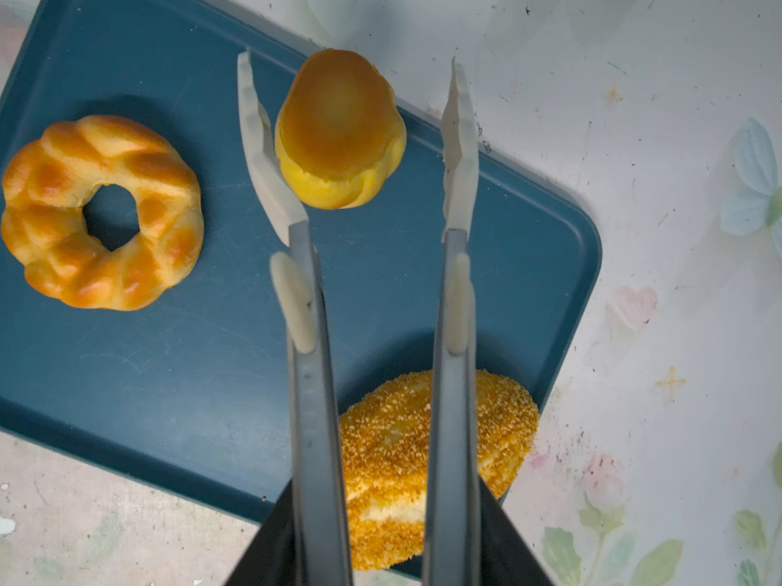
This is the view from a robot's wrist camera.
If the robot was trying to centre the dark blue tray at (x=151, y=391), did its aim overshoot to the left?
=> no
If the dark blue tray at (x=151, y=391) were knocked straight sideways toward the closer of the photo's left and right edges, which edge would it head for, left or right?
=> left
